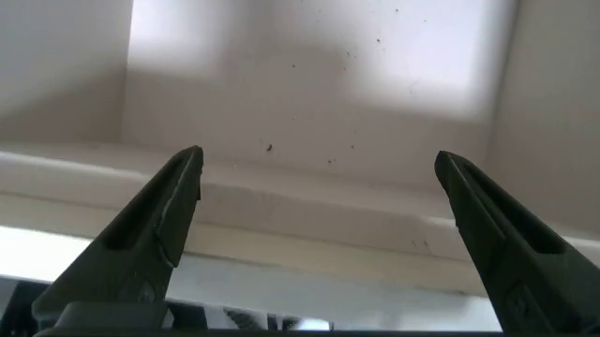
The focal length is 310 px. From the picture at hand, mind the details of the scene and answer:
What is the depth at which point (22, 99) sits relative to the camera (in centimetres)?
18.8

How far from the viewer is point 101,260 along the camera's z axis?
0.077m

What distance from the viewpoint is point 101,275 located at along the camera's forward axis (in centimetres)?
7.6

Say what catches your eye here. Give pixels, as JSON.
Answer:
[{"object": "drawer floor", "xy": [319, 84]}]
